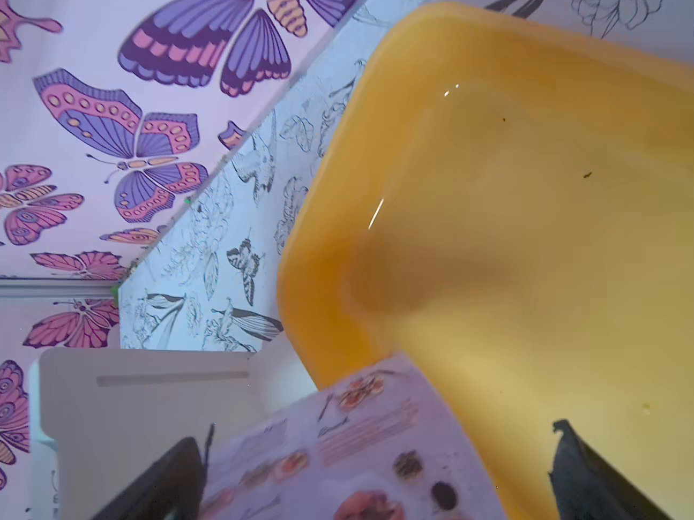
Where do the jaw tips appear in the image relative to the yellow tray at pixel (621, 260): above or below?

below

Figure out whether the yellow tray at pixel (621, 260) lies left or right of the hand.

right

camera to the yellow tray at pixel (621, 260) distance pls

about 8.2 inches

